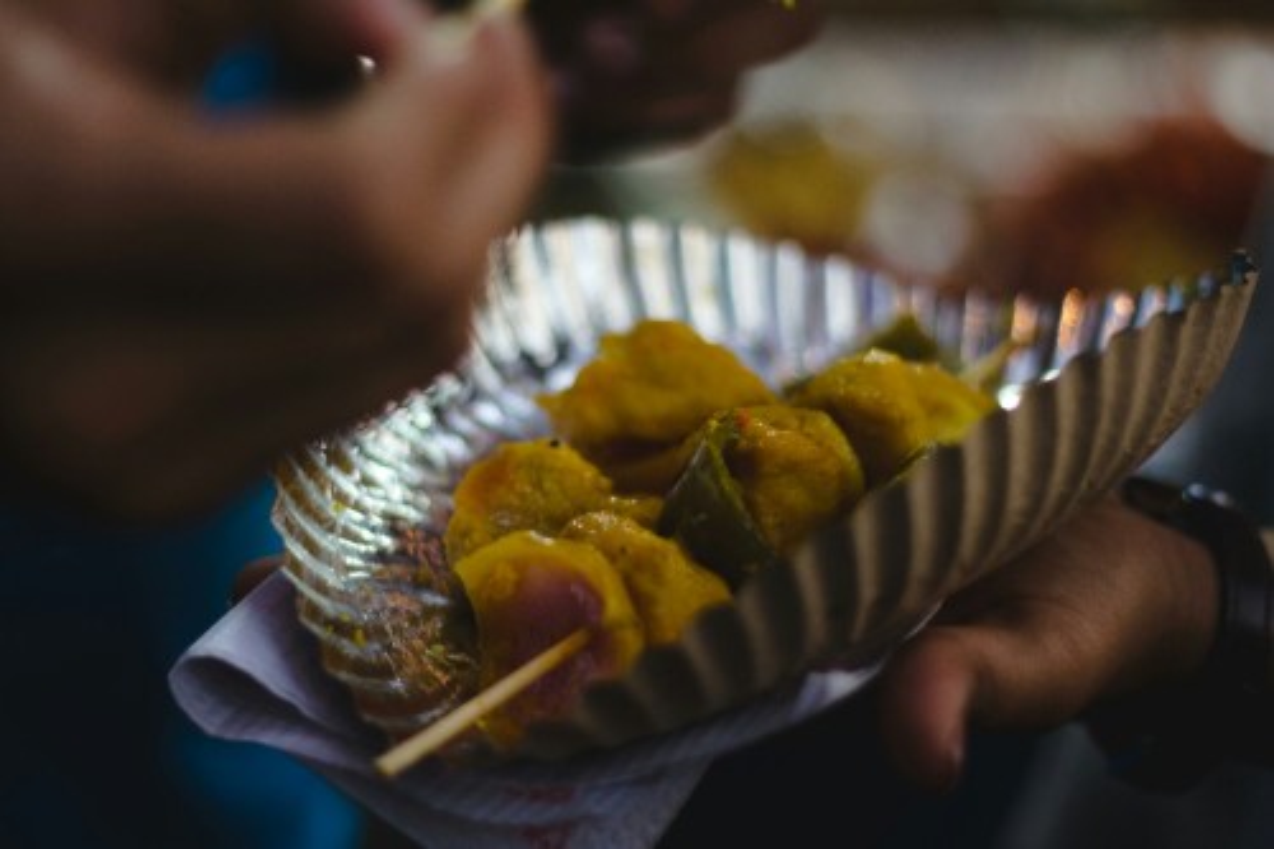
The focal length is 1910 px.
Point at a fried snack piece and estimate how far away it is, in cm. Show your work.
Location: (648, 401)
Opposite edges: (566, 439), (737, 358)
Apparent size = √((737 - 566)² + (439 - 358)²) = 189 px
Real size ≈ 4.7 cm
Depth = focal length × real size / apparent size = 1910 × 4.7 / 189 = 47.5 cm
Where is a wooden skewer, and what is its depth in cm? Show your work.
Location: (477, 707)
Opposite edges: (380, 773), (587, 633)
Apparent size = √((587 - 380)² + (773 - 633)²) = 250 px
Real size ≈ 4.7 cm
Depth = focal length × real size / apparent size = 1910 × 4.7 / 250 = 35.9 cm
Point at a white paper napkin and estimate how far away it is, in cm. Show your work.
Location: (439, 794)
Opposite edges: (174, 692), (852, 692)
Apparent size = 852 - 174 = 678 px
Real size ≈ 13.5 cm
Depth = focal length × real size / apparent size = 1910 × 13.5 / 678 = 38.0 cm
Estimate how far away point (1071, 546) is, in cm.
45.1
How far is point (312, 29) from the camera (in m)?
0.313
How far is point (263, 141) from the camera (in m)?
0.281
